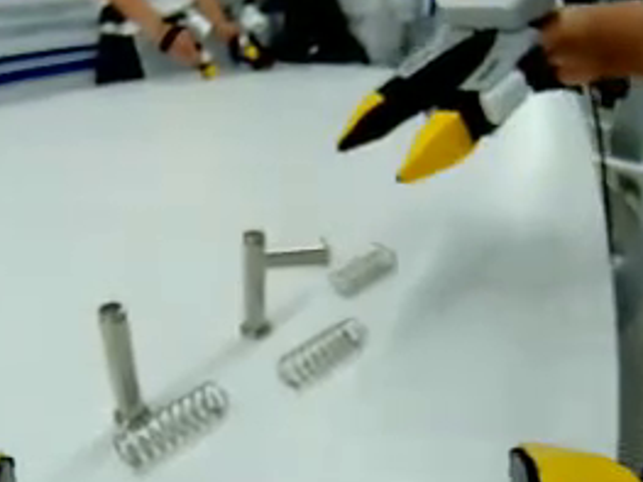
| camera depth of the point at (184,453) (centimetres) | 19.8 |
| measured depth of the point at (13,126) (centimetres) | 79.8 |
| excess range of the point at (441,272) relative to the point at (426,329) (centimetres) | 6.4 |
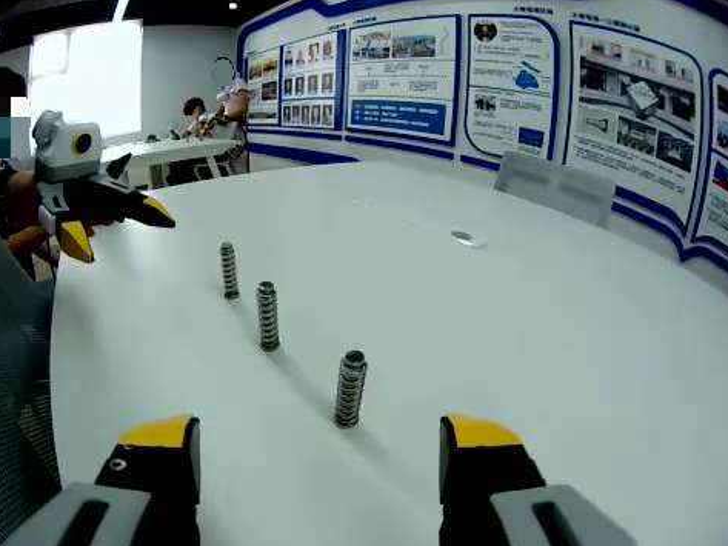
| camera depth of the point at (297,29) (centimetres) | 284.2 |
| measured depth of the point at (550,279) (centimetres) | 43.2 |
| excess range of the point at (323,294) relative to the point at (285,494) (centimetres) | 19.6 |
